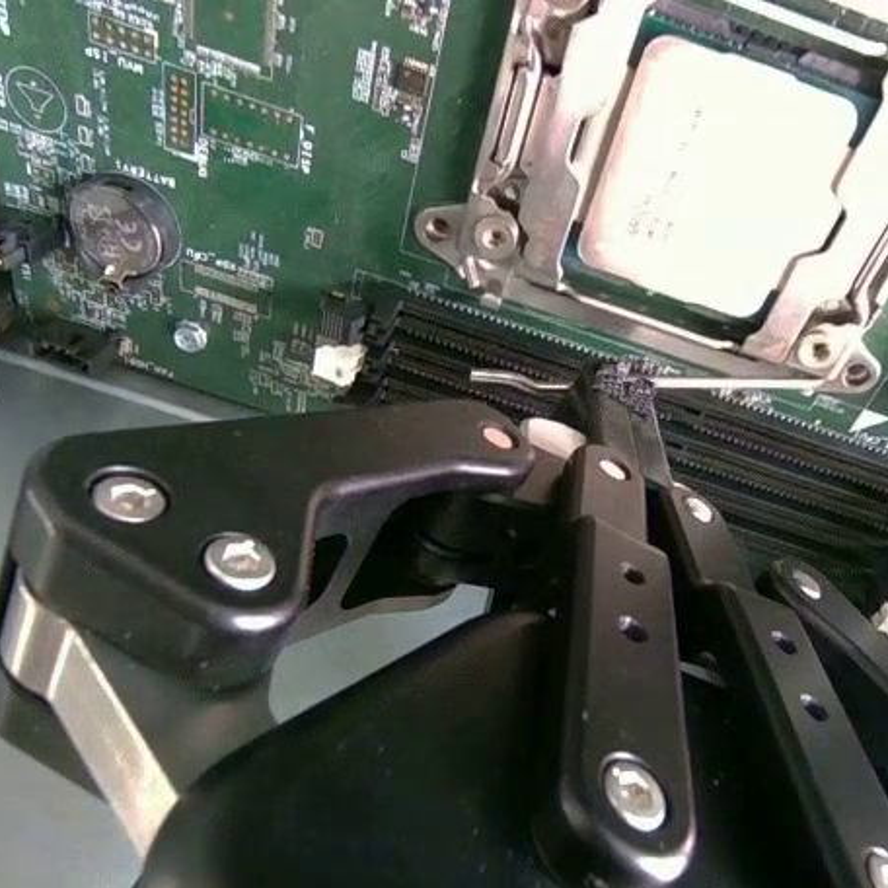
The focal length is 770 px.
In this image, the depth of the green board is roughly sixteen centimetres.
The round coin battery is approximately two centimetres in width.
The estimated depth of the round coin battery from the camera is sixteen centimetres.
